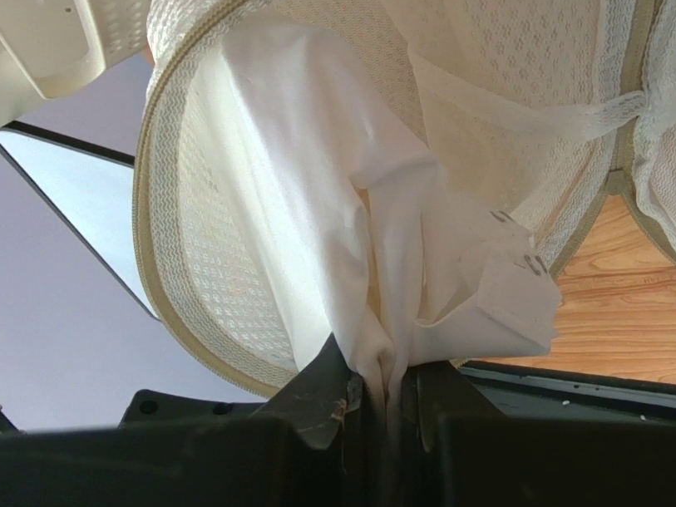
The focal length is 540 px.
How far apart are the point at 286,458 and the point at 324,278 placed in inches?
2.42

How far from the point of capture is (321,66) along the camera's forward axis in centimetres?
10.2

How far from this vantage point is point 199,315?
0.149 m

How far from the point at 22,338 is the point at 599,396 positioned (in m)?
0.782

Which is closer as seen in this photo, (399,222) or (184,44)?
(399,222)

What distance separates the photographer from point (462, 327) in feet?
0.318

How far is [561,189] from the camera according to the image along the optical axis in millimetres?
181

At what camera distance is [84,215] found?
39.6 centimetres

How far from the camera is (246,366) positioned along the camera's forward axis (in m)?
0.151

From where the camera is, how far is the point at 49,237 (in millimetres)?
835

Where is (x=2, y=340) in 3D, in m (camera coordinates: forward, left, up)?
(0.803, 0.471, -0.123)

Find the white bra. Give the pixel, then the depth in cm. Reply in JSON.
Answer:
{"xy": [304, 169], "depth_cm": 10.0}

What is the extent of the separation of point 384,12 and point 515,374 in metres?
0.336

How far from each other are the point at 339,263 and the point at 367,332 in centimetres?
1.4

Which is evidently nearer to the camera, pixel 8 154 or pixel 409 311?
pixel 409 311

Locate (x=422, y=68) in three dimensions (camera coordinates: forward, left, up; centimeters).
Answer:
(16.3, -2.6, 5.7)

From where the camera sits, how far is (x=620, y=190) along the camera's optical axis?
20.2 centimetres

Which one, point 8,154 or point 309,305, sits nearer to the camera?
point 309,305
